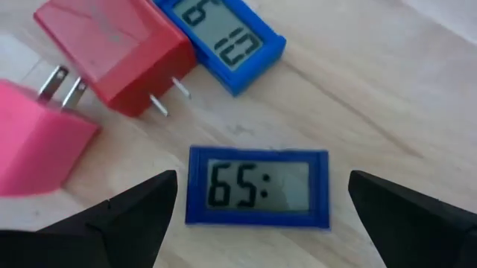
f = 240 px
<question>Ignore everything else; how wide is the small blue clock? Roughly is fine.</question>
<answer>~3 cm</answer>
<question>Give me the range from the camera to the red plug. Roughly is fine.</question>
<answer>~10 cm</answer>
<question>What's your best estimate of how long the small blue clock is? Roughly is fine.</question>
<answer>~6 cm</answer>
